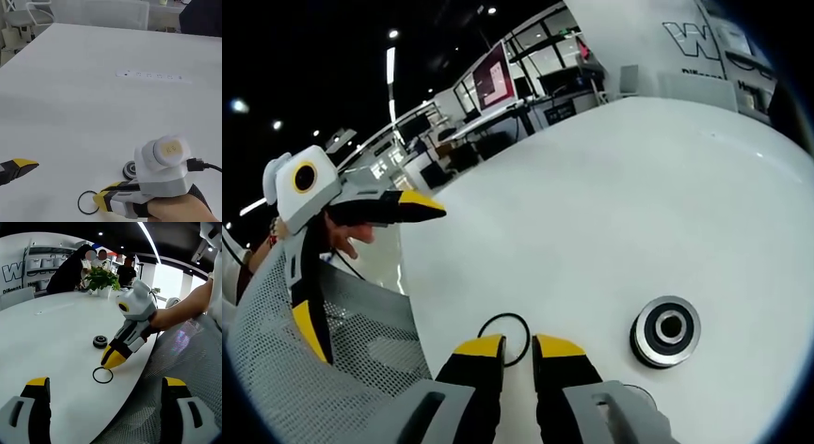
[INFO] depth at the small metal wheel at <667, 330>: 70mm
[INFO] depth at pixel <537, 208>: 241mm
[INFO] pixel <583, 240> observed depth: 172mm
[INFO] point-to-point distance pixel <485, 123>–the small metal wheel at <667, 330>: 636mm
